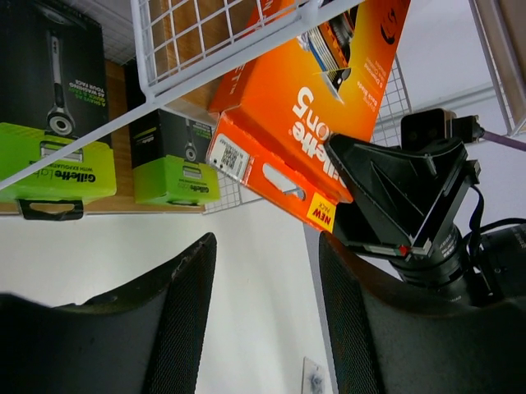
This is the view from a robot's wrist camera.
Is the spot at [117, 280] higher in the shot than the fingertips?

no

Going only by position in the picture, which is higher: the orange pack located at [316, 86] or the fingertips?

the orange pack located at [316, 86]

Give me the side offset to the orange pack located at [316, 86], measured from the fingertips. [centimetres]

2.7 cm to the right

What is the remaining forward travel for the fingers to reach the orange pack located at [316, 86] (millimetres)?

71 mm

